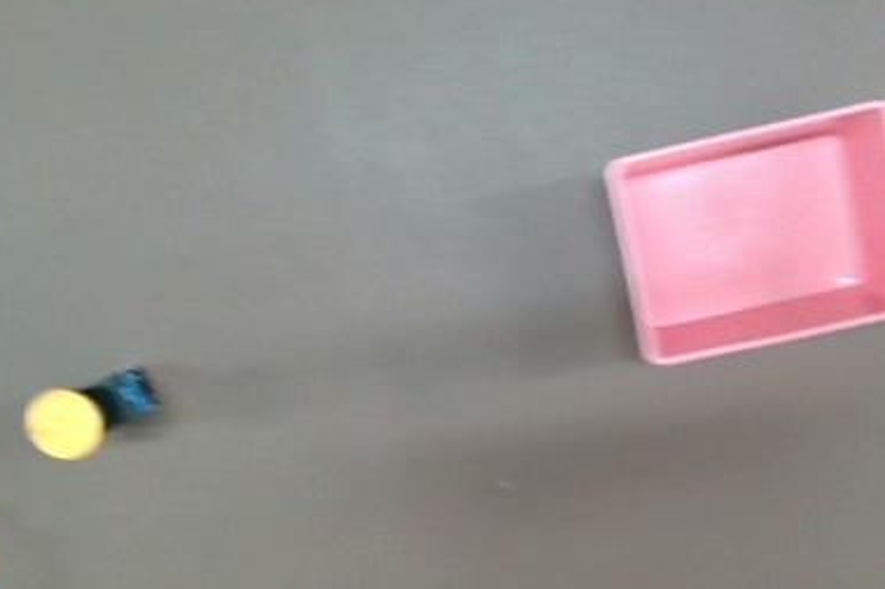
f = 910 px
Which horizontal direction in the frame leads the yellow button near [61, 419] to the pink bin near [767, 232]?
Right.
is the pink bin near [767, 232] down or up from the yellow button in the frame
Up.
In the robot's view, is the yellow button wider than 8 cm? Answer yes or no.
No.
